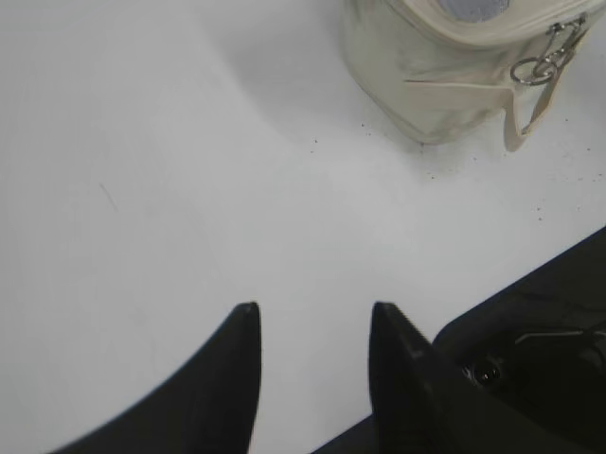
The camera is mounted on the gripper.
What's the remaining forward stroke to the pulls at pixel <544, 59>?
255 mm
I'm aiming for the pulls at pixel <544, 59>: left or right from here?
right
